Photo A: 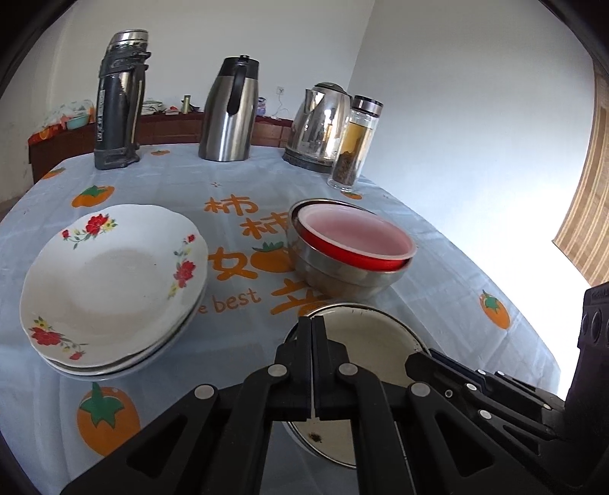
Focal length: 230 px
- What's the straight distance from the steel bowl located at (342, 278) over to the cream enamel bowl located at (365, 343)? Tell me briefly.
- My estimate is 0.055 m.
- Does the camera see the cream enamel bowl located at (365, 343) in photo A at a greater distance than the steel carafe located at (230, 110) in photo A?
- No.
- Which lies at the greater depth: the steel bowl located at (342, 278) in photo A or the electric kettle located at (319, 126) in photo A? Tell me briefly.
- The electric kettle is the more distant one.
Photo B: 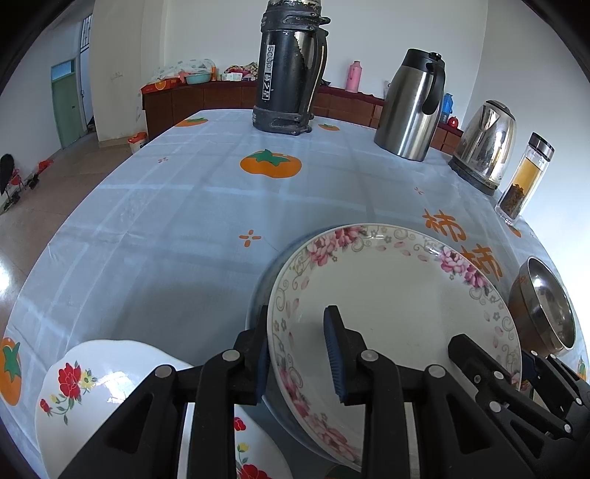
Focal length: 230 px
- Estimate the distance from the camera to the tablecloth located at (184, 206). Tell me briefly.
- Its depth is about 0.222 m.
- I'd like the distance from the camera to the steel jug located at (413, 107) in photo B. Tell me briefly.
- The depth is 0.343 m.
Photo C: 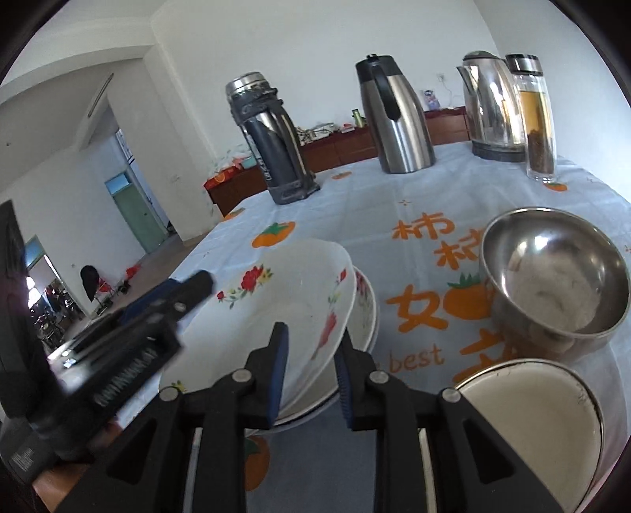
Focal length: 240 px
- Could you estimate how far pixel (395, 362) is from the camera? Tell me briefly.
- Roughly 0.155 m from the viewpoint.
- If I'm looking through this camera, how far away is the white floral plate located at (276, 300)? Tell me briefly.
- 0.197 m or so.
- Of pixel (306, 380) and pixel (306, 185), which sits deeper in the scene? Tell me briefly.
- I'd go with pixel (306, 185).
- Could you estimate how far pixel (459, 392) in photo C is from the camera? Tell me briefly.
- Pixel (459, 392) in photo C sits about 0.061 m away.
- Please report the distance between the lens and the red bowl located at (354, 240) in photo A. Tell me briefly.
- I'd estimate 0.247 m.
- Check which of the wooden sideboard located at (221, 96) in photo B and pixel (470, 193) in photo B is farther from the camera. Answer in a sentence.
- My answer is the wooden sideboard located at (221, 96) in photo B.
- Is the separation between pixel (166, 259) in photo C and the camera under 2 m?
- No.
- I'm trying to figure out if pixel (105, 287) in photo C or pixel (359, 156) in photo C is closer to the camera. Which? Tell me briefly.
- It's pixel (359, 156) in photo C.
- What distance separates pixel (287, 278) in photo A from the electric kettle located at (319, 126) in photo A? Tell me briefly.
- Around 0.474 m, point to point.
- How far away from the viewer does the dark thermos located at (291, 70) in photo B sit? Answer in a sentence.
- The dark thermos located at (291, 70) in photo B sits about 0.316 m away.
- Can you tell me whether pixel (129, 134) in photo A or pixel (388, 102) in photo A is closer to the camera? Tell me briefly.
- It looks like pixel (129, 134) in photo A is nearer.
